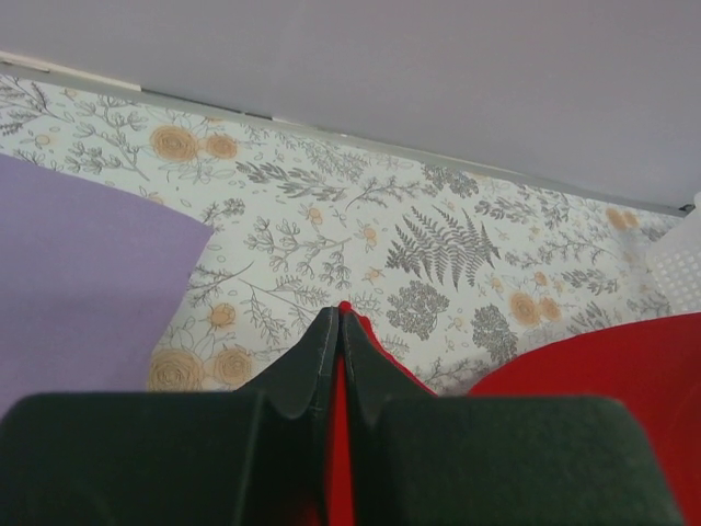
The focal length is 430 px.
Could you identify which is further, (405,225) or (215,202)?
(405,225)

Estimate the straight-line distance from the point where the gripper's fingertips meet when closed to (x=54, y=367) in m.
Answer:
0.198

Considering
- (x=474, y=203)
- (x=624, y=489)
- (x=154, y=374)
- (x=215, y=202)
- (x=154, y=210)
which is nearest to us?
(x=624, y=489)

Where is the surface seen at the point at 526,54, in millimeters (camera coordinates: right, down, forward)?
(186, -214, 428)

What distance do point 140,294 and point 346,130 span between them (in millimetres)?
296

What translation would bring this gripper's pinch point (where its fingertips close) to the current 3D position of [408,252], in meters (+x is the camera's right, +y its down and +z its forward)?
(0.067, -0.032, 0.281)

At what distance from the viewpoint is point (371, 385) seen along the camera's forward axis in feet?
0.269

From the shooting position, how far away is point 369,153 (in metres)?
0.472

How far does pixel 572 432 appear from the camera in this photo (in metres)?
0.031

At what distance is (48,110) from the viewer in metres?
0.340

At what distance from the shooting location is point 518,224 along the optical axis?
52.8 centimetres

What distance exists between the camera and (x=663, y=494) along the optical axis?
0.094 ft

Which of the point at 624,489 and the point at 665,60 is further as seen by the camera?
the point at 665,60

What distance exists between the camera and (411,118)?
1.598 feet

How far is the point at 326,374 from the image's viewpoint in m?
0.089

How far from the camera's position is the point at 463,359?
0.400 meters

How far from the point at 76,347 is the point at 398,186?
1.097 ft

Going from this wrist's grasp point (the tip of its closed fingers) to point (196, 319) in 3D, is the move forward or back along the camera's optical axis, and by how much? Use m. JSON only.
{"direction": "forward", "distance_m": 0.165}

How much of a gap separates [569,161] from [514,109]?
162 millimetres

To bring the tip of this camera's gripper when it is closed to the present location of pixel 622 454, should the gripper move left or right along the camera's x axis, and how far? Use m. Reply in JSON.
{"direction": "right", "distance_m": 0.021}

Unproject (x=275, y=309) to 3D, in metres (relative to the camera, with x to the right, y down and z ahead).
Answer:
(-0.053, 0.034, 0.344)

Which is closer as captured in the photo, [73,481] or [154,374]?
[73,481]

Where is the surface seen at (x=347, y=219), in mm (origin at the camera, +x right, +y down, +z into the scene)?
(6, -46, 417)

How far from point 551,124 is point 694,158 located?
0.290 m

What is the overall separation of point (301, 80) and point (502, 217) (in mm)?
282

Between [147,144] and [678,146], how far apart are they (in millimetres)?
687

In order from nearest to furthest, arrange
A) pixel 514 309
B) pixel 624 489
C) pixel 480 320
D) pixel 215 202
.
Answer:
pixel 624 489
pixel 215 202
pixel 480 320
pixel 514 309
